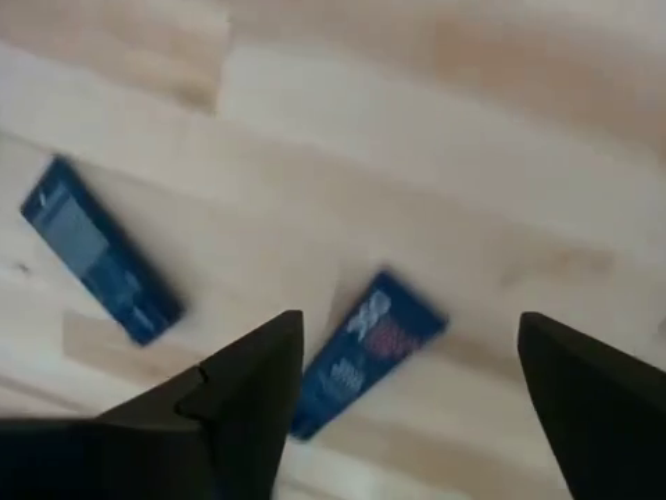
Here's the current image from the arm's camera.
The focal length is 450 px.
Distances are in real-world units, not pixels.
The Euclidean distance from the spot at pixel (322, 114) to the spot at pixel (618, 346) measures 19.1 cm.
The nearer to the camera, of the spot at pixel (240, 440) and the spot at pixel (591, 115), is the spot at pixel (240, 440).
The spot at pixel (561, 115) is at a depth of 18.9 cm.
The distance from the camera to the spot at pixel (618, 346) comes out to 22.2 cm.
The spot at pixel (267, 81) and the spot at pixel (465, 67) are 9.0 cm apart.
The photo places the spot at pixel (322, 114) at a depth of 21.1 cm.
